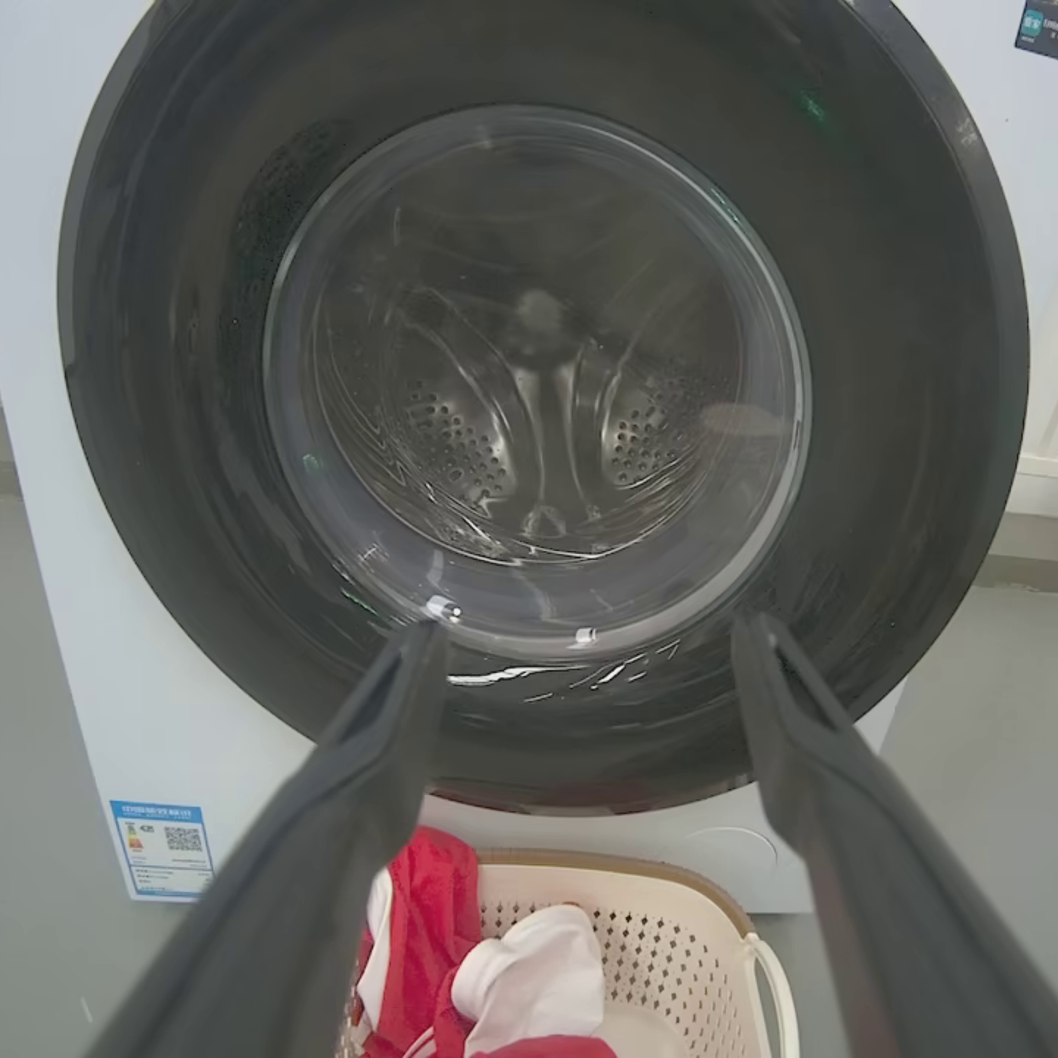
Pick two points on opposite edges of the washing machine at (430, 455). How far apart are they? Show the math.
True size ≈ 54.7 cm
Edge pixels: (16, 455), (1016, 455)
Apparent size = 1016 − 16 = 1000 px
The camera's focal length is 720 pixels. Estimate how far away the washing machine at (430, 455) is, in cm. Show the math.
Distance = focal length × true size / apparent size = 720 × 54.7 / 1000 = 39.4 cm
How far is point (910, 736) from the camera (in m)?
0.956
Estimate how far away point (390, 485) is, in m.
0.465
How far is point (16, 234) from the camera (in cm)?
35.2
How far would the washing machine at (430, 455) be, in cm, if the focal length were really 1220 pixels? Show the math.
Distance = focal length × true size / apparent size = 1220 × 54.7 / 1000 = 66.7 cm
